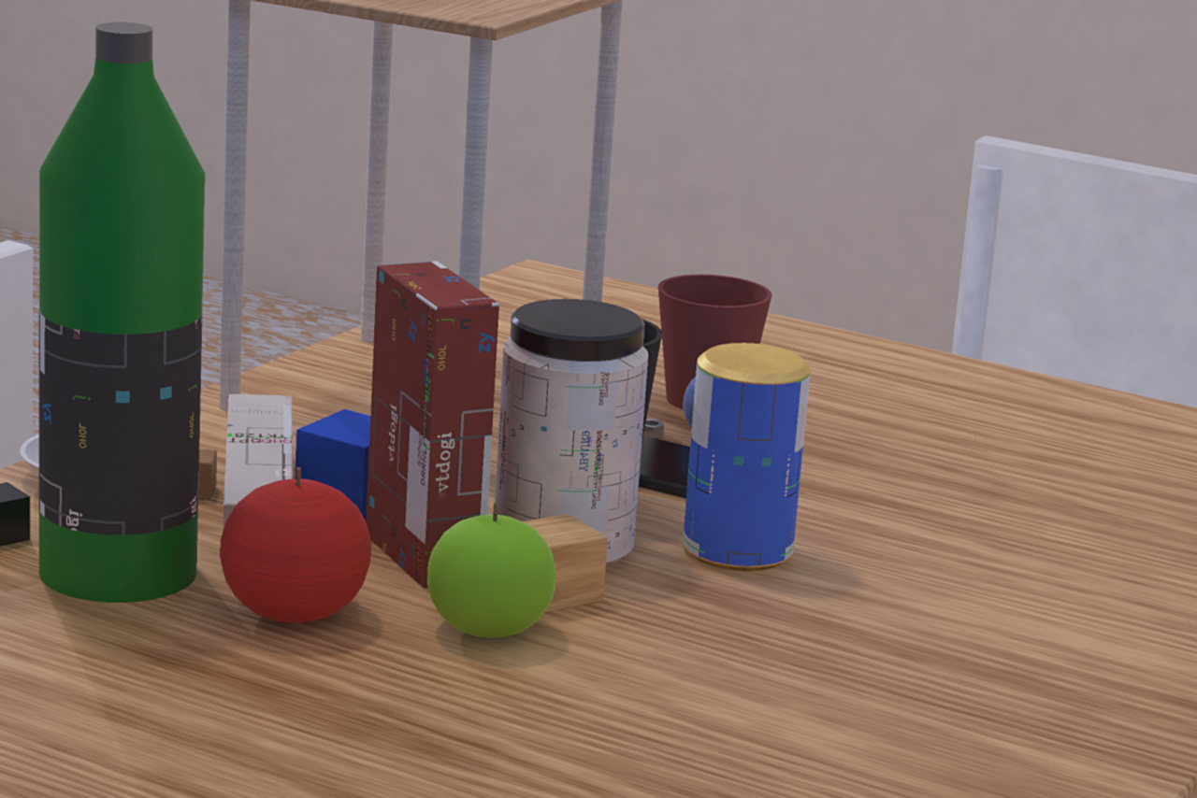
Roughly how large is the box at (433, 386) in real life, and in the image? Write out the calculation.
Actual span ≈ 18.6 cm
Opposite edges: (425, 588), (438, 263)
Apparent span = √((438 − 425)² + (588 − 263)²) = 325 px
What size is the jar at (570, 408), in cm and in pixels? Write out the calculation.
Actual span ≈ 12.7 cm
Opposite edges: (563, 513), (579, 299)
Apparent span = √((579 − 563)² + (513 − 299)²) = 215 px
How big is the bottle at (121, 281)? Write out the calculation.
Actual span ≈ 31.6 cm
Opposite edges: (120, 602), (122, 22)
Apparent span = √((122 − 120)² + (602 − 22)²) = 580 px
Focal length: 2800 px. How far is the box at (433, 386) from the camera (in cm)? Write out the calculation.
Depth = focal length × actual span / apparent span = 2800 × 18.6 / 325 = 160.2 cm
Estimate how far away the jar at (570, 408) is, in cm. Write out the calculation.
Depth = focal length × actual span / apparent span = 2800 × 12.7 / 215 = 165.4 cm
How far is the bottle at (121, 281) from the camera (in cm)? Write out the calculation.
Depth = focal length × actual span / apparent span = 2800 × 31.6 / 580 = 152.6 cm
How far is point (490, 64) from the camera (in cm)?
170.1
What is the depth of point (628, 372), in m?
1.591
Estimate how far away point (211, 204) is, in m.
5.329
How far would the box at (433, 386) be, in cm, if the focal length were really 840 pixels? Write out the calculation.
Depth = focal length × actual span / apparent span = 840 × 18.6 / 325 = 48.1 cm
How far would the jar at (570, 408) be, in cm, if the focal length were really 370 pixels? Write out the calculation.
Depth = focal length × actual span / apparent span = 370 × 12.7 / 215 = 21.9 cm
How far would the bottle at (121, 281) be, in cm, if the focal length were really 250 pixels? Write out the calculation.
Depth = focal length × actual span / apparent span = 250 × 31.6 / 580 = 13.6 cm
